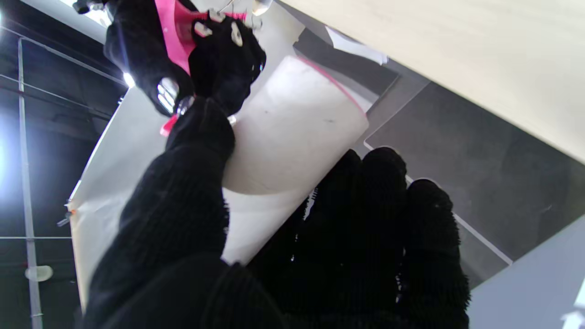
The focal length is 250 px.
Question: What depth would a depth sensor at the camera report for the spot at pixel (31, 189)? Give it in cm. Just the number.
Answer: 265.6

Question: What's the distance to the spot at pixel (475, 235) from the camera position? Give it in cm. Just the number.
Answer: 39.5

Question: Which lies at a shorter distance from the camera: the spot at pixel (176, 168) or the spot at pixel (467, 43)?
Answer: spot at pixel (176, 168)

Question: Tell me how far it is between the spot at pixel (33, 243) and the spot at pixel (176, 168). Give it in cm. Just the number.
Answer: 325.1

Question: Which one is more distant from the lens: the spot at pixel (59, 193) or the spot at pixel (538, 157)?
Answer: spot at pixel (59, 193)

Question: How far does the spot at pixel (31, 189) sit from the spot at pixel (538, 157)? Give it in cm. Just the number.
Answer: 388.6

